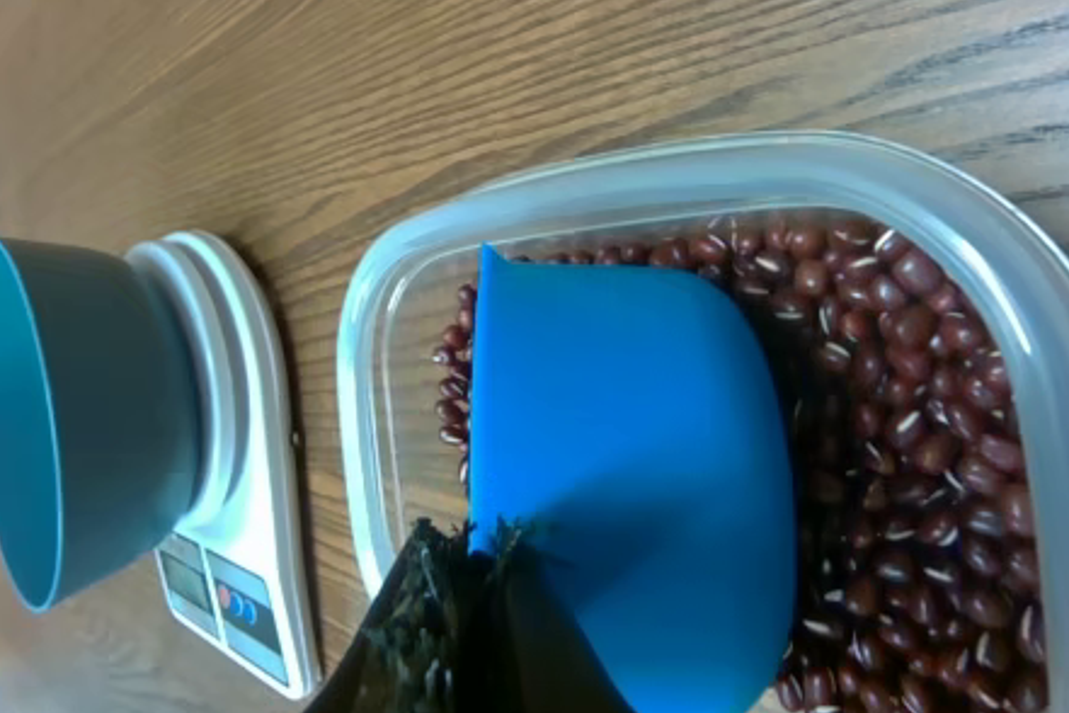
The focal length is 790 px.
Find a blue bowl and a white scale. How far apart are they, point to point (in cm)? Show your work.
Blue bowl: at (86, 408), depth ≈ 29.7 cm
White scale: at (231, 554), depth ≈ 38.0 cm
Offset across the image ≈ 8.8 cm
Depth offset = 38.0 - 29.7 = 8.3 cm
Distance = √(offset across the image² + depth offset²) = √(8.8² + 8.3²) = 12.1 cm
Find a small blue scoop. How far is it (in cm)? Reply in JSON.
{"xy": [629, 447], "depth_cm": 11.2}
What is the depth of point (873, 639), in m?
0.13
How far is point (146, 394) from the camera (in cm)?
31.9
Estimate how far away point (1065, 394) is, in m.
0.09
